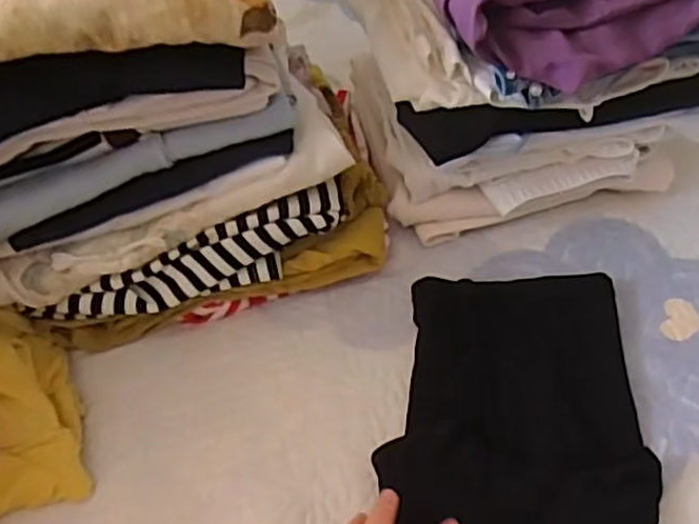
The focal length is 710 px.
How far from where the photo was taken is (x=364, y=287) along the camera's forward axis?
24.47 inches

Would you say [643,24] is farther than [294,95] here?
No

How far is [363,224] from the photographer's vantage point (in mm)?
616

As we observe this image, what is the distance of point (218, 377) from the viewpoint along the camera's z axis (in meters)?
0.584

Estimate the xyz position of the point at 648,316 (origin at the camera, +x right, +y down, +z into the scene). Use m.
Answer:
(0.253, 0.045, 0.563)

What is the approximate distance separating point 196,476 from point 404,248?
25.9 centimetres

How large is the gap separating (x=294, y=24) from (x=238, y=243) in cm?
37.7

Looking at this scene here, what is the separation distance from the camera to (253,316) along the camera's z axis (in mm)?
619

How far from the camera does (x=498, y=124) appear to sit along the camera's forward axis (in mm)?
544

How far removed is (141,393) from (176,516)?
4.39 inches

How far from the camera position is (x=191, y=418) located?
1.848ft

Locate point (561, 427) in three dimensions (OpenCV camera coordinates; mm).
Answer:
(156, 121, 489)

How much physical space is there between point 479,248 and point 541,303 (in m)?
0.094

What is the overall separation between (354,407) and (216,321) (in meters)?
0.146

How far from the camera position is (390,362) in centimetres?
56.7

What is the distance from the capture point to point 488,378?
21.12 inches

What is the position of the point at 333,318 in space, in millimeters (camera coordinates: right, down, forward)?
(-10, 50, 606)

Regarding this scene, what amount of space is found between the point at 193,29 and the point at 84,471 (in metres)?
0.310

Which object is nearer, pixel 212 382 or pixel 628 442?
pixel 628 442

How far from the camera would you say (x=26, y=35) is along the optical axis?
0.449m
